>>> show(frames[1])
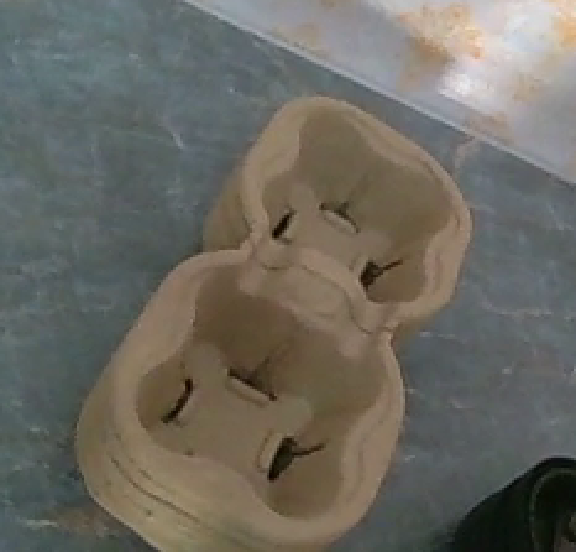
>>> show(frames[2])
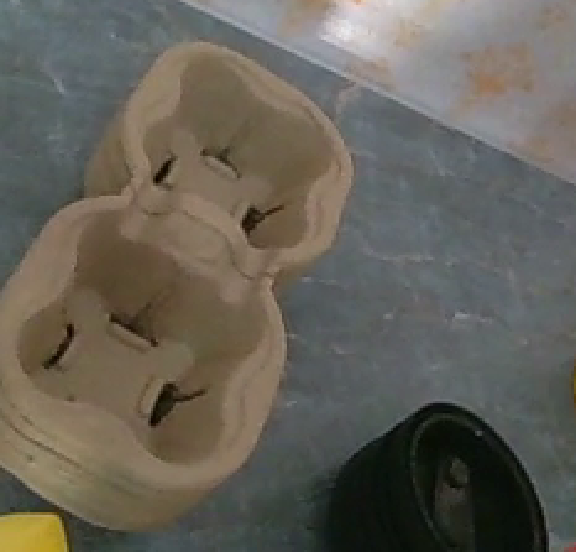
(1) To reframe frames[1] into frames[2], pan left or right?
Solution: right
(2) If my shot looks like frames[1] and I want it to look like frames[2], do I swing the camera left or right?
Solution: right
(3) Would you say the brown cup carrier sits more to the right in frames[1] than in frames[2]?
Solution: yes
